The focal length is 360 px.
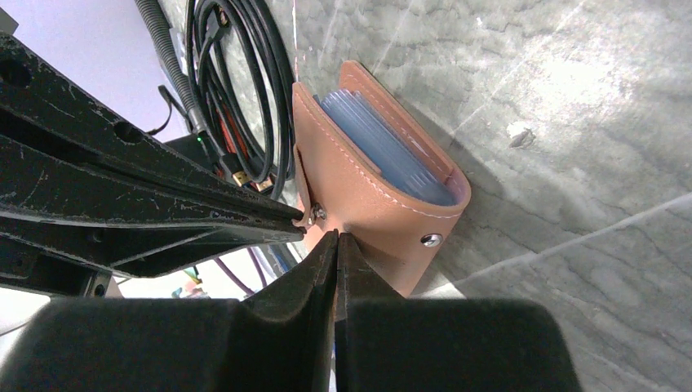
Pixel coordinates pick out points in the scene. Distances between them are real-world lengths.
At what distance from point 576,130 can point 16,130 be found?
14.7cm

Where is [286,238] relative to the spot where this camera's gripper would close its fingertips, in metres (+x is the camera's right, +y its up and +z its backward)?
(-0.025, -0.002, -0.015)

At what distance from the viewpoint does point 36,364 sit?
0.097ft

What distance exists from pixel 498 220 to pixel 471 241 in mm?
16

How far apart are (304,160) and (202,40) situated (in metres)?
0.180

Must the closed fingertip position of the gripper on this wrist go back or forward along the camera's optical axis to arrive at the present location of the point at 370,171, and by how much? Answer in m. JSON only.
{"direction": "back", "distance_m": 0.040}

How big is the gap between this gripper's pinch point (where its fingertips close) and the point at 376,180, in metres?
0.050

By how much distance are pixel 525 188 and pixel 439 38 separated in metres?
0.045

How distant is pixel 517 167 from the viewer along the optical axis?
0.293ft

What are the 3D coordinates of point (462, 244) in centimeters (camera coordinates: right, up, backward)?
(3.7, -1.7, -11.9)

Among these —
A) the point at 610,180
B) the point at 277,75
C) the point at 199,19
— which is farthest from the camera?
the point at 199,19

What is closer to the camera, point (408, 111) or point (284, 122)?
point (408, 111)

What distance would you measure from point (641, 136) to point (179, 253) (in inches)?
6.83

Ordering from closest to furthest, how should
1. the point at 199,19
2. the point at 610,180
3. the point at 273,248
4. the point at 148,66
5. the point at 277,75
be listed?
the point at 610,180 < the point at 277,75 < the point at 199,19 < the point at 273,248 < the point at 148,66

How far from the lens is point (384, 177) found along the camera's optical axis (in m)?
0.109

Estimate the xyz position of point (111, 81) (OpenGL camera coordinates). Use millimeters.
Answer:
(-424, 199, -616)

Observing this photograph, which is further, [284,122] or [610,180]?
[284,122]

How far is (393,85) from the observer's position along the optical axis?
118mm

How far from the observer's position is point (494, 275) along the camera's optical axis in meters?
0.112

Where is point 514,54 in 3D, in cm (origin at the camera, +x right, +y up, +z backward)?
(3.6, 3.1, -7.9)

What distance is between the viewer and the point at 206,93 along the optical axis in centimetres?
30.1

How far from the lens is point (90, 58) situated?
57.5cm

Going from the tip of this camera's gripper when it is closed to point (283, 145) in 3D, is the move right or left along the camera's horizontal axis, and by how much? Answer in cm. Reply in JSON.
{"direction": "left", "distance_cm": 3.4}

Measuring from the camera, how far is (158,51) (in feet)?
1.376

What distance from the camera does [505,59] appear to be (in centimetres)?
8.1

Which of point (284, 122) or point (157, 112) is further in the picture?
point (157, 112)

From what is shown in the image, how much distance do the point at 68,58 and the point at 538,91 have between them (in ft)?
2.350
